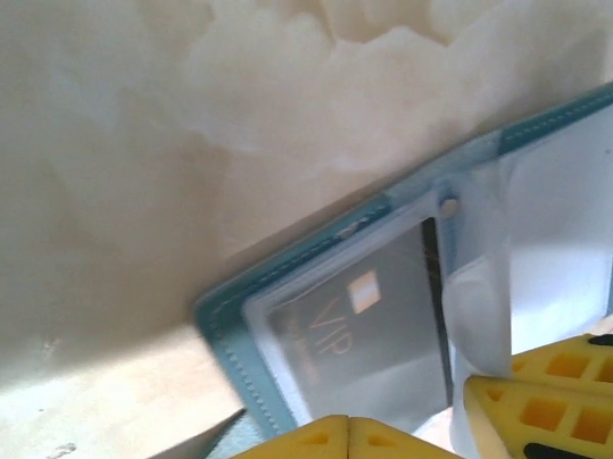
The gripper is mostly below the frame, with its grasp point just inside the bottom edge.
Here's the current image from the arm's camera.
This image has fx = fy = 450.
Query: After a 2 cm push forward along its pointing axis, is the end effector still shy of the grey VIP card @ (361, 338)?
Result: Yes
